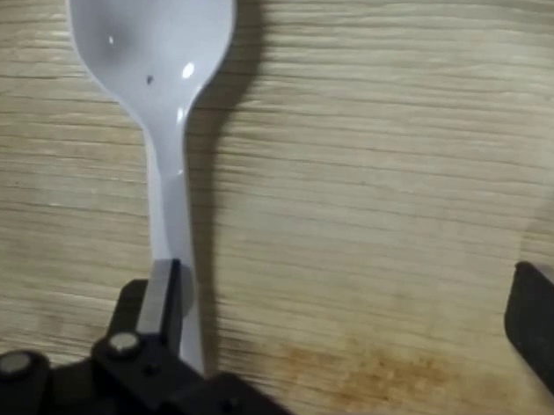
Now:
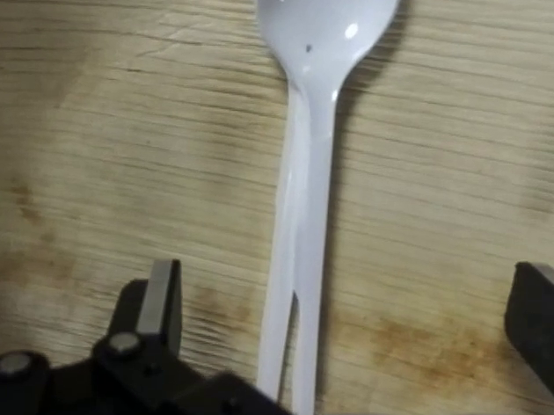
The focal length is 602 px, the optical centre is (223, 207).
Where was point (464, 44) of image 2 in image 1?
[328, 48]
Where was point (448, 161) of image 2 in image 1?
[329, 174]
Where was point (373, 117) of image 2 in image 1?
[243, 135]
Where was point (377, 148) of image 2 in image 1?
[252, 167]
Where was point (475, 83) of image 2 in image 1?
[345, 88]
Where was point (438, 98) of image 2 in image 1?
[309, 109]
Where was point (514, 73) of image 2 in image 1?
[386, 74]
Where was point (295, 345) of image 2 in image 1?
hidden
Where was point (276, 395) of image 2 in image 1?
out of view
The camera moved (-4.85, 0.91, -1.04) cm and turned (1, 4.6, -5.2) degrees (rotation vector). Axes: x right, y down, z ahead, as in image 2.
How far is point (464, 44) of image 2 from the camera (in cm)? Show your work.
Same point in image 1: (328, 48)
Lens distortion: small
Corrected for the turn = (328, 48) rotated by (-1, -4.6, 5.2) degrees = (292, 69)
Shift in x = 292 - 464 = -172 px
Pixels from centre = 292 - 223 = 69 px
Depth = (focal length * move right - pixels from centre * move ahead) / shift = (602 * (-4.85) - 69 * (-1.04)) / (-172) = (-2919.7 - (-71.76)) / (-172) = -2847.94 / (-172) = 16.6 cm
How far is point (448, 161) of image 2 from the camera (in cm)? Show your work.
Same point in image 1: (329, 174)
Lens distortion: small
Corrected for the turn = (329, 174) rotated by (-1, -4.6, 5.2) degrees = (282, 192)
Shift in x = 282 - 448 = -166 px
Pixels from centre = 282 - 223 = 59 px
Depth = (focal length * move right - pixels from centre * move ahead) / shift = (602 * (-4.85) - 59 * (-1.04)) / (-166) = (-2919.7 - (-61.36)) / (-166) = -2858.34 / (-166) = 17.2 cm
